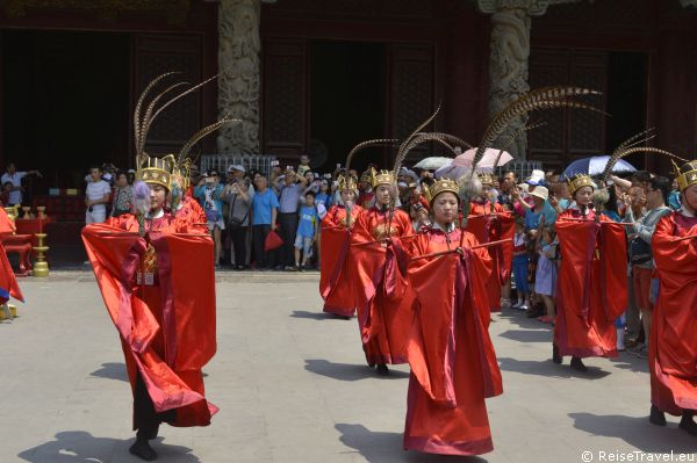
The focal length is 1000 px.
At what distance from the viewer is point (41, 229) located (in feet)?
48.9

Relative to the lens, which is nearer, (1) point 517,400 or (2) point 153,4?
(1) point 517,400

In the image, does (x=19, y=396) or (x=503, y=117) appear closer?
(x=503, y=117)

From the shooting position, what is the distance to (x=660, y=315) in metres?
6.80

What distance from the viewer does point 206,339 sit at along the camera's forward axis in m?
6.19

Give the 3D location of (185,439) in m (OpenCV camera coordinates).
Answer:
(-1.05, 1.34, 6.48)

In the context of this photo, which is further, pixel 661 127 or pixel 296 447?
pixel 661 127

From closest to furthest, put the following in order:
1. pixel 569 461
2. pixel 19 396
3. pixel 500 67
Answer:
pixel 569 461 < pixel 19 396 < pixel 500 67

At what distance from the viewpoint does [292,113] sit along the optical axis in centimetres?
1972

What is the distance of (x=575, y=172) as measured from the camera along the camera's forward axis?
14.4 metres

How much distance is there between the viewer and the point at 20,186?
19.1 meters

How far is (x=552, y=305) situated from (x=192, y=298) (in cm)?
612

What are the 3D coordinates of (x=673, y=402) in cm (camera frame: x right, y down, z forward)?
(212, 111, 654)

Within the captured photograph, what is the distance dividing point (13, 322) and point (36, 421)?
446 centimetres

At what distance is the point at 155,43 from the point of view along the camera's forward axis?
19000 mm

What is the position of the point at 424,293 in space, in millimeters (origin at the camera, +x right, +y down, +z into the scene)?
(464, 376, 6125)

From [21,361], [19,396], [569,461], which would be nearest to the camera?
[569,461]

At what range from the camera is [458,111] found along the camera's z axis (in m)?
19.4

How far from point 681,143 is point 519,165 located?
4254 millimetres

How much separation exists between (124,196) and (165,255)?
900 centimetres

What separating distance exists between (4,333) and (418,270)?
576 cm

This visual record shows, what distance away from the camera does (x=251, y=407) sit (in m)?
7.31

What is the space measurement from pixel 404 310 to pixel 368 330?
37 centimetres
